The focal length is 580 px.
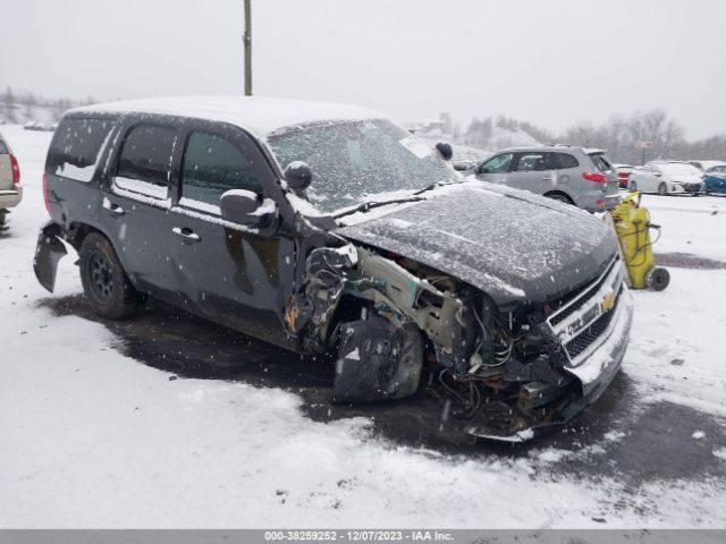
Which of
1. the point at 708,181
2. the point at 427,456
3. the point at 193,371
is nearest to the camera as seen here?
the point at 427,456

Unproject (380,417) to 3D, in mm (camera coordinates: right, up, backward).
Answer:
(109, -901, -3574)

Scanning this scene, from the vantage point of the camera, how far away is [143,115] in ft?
15.5

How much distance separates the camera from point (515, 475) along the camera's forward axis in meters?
2.99

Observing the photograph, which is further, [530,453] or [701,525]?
[530,453]

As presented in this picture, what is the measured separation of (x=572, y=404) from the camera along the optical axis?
3168 mm

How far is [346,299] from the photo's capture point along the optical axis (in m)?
3.64

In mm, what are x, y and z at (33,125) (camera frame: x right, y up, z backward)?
(-34289, 15286, -60188)

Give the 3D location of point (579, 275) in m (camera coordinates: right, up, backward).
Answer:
(1.22, -0.02, -3.25)

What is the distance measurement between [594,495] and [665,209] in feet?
46.9

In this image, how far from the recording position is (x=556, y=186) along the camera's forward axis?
10.9 m

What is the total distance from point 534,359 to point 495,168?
9349mm

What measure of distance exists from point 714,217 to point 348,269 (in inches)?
500

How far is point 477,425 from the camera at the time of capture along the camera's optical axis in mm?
3301

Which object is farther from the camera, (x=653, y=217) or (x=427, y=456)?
(x=653, y=217)

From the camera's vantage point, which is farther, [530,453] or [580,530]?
[530,453]

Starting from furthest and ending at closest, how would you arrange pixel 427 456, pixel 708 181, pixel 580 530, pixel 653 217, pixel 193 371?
pixel 708 181 → pixel 653 217 → pixel 193 371 → pixel 427 456 → pixel 580 530

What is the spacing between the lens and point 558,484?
292cm

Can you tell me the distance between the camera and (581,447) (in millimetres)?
3262

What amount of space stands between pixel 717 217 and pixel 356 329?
1277 cm

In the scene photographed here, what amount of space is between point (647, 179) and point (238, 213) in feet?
70.6

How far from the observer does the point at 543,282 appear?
3049 millimetres

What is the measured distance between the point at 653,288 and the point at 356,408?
170 inches
